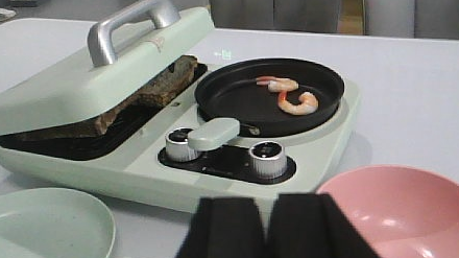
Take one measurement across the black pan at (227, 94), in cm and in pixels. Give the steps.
Physical span ≈ 15.6 cm
Opposite edges: (195, 97), (340, 97)
Apparent span = 340 - 195 = 145 px
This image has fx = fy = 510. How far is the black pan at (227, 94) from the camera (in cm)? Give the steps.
Distance = focal length × physical span / apparent span = 510 × 15.6 / 145 = 54.9 cm
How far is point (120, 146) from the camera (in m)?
0.503
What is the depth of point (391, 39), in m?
0.905
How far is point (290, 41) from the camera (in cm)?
92.4
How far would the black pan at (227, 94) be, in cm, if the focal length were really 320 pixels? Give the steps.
Distance = focal length × physical span / apparent span = 320 × 15.6 / 145 = 34.4 cm
